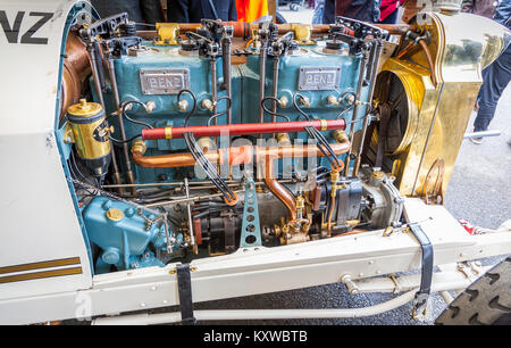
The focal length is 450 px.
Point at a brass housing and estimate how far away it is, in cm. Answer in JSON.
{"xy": [440, 99], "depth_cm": 148.5}
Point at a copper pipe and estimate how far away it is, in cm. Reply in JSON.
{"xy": [282, 29], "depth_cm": 177.6}
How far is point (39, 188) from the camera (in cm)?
108.3
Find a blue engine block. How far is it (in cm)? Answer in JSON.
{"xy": [237, 94], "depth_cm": 148.6}
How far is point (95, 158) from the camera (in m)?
1.252
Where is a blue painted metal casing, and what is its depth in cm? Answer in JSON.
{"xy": [292, 88], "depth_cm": 142.7}
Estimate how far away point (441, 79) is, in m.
1.473
